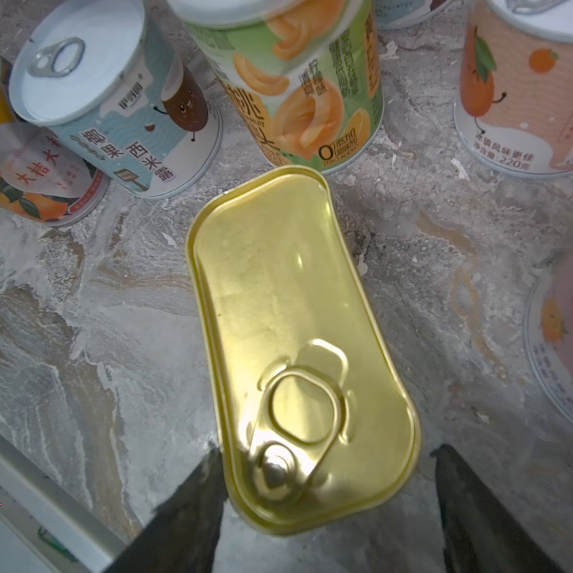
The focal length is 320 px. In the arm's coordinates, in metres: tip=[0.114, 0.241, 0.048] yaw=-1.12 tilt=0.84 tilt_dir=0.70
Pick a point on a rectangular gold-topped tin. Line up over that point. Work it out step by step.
Rectangular gold-topped tin: at (318, 416)
Where the gripper would land: (325, 463)
Offset right in the picture ≈ 0.001 m
Offset up in the picture ≈ 0.013 m
Picture right, in the arm's axes = (cos(yaw), sin(yaw)) = (cos(-1.12), sin(-1.12)) = (0.436, -0.900)
Picture up, in the arm's axes = (-sin(yaw), cos(yaw)) = (0.900, 0.436)
Move = offset right × picture right + offset up × picture up = 0.001 × (0.436, -0.900) + 0.013 × (0.900, 0.436) = (0.012, 0.005) m
Target = tip + move = (0.114, 0.241) + (0.012, 0.005) = (0.126, 0.246) m
Distance to move = √(0.012² + 0.005²) = 0.013 m
Lined up already (within 0.02 m)? 0.013 < 0.02, so yes
